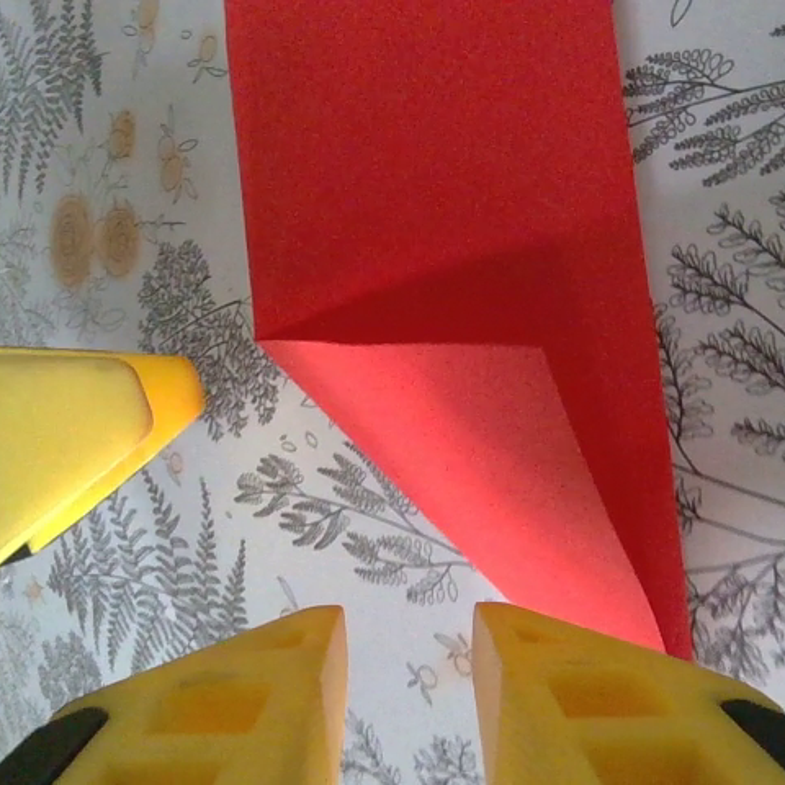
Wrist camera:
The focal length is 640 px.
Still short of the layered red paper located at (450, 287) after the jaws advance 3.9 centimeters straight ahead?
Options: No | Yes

Yes

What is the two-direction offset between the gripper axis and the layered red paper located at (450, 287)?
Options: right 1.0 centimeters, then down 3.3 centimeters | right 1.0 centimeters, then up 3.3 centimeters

right 1.0 centimeters, then up 3.3 centimeters

